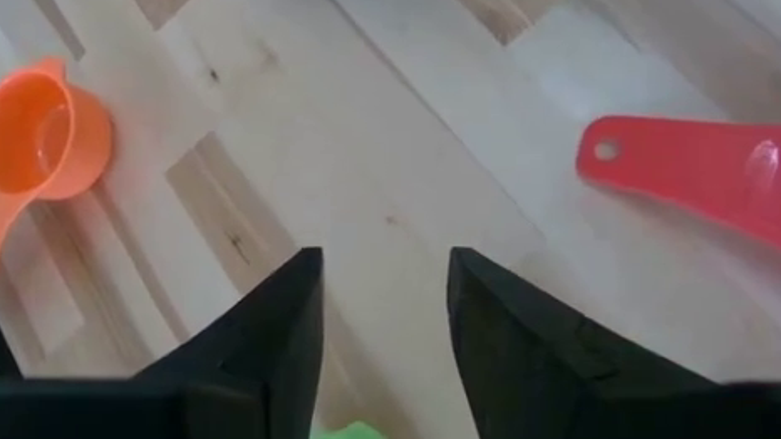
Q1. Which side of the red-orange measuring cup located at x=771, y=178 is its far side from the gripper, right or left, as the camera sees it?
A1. right

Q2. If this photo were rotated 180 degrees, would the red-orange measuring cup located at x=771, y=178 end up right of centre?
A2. no

